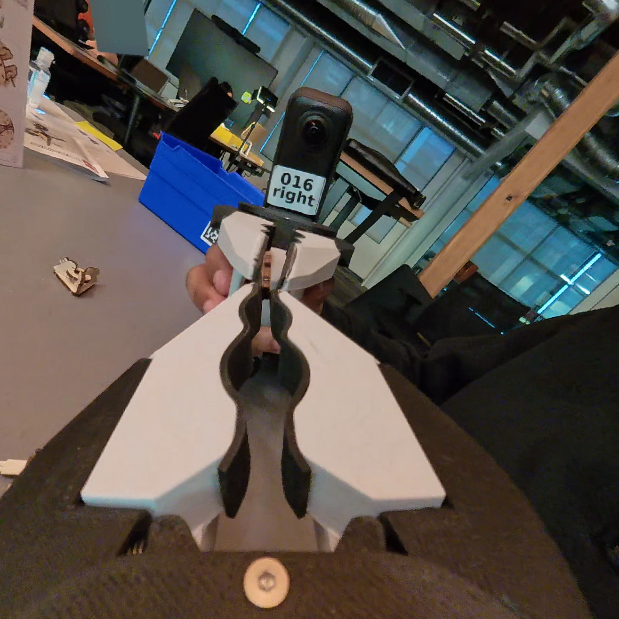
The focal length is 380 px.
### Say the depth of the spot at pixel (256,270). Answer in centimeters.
about 15.2 cm

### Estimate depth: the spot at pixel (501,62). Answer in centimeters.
about 396.2 cm

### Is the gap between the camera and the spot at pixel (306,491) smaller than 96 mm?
yes

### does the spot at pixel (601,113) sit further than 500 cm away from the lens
no

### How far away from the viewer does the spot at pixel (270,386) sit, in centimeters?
about 35.6 cm

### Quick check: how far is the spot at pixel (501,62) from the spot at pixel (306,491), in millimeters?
about 4915 mm

